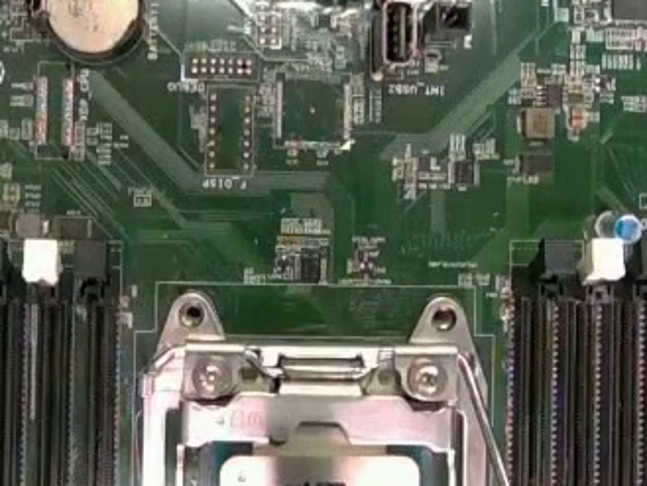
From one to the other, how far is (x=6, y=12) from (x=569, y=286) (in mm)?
137

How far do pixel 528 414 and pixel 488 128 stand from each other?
0.210 feet

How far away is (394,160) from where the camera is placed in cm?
17.6

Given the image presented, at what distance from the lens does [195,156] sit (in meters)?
0.171

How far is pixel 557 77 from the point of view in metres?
0.180

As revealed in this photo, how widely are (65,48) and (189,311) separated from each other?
64mm

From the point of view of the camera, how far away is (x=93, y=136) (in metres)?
0.168

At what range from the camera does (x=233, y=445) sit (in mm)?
168

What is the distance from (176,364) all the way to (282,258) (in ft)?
0.107

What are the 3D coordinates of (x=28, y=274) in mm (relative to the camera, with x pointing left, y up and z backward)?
(58, -6, -150)

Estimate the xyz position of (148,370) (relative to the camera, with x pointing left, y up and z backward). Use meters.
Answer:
(0.038, -0.028, -0.168)

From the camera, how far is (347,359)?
170 millimetres

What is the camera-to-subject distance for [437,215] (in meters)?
0.177

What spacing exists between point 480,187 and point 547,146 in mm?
18

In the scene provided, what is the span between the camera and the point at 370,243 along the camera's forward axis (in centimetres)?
17.6

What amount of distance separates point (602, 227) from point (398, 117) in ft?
0.173

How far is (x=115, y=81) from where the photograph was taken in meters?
0.168

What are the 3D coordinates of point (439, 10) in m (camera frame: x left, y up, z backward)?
(-0.025, 0.051, -0.170)
